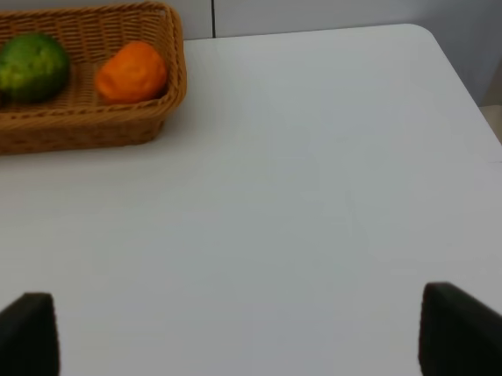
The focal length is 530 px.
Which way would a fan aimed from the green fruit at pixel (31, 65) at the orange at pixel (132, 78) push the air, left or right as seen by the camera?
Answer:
Right.
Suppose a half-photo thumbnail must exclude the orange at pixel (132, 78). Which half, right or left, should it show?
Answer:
Right.
